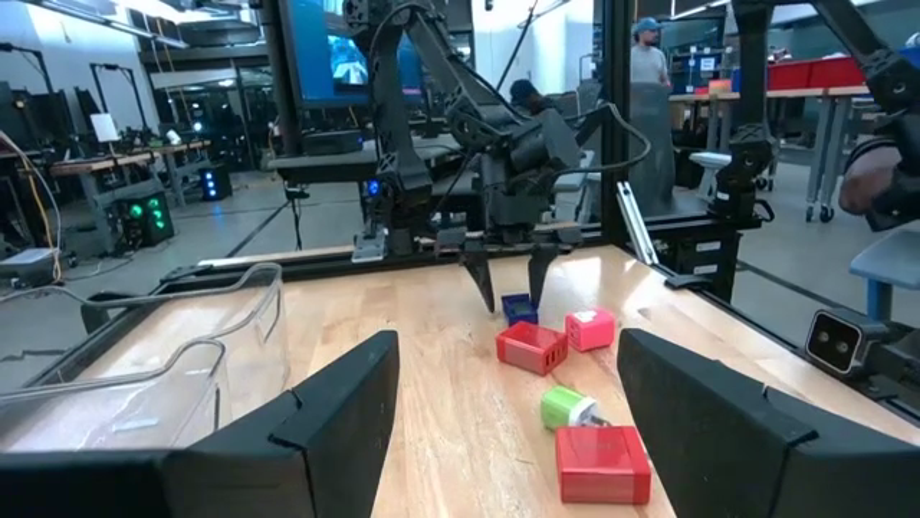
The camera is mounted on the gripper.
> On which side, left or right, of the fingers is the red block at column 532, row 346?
right
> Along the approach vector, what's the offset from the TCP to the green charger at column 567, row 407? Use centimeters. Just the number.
19.2
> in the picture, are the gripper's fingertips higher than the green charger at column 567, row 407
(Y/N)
Y
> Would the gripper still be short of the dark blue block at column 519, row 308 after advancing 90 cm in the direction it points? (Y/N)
N
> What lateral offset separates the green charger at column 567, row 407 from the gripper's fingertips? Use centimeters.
right by 6.6
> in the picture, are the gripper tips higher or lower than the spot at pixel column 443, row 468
higher
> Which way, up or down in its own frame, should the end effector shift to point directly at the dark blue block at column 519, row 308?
down
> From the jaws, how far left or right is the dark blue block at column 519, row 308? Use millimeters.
right by 54
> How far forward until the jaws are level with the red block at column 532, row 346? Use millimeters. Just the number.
290
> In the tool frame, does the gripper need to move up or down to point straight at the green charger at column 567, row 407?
down
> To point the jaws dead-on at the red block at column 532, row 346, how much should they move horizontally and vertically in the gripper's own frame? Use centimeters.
right by 5.3, then down by 16.7
